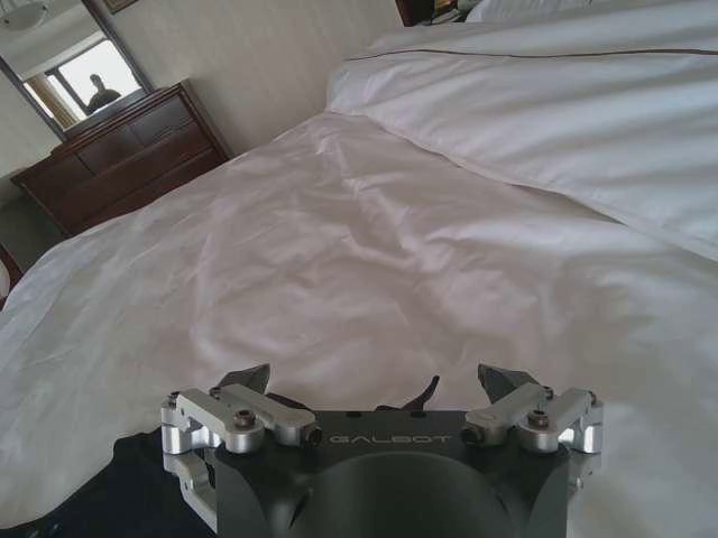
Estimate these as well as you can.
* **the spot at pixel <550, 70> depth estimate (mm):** 512
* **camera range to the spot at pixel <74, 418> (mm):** 543
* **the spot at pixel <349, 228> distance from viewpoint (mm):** 641
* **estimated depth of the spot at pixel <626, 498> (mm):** 225
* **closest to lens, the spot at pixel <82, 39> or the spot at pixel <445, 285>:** spot at pixel <445, 285>
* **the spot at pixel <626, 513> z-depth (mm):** 220
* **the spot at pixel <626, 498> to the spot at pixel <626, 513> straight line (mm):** 8
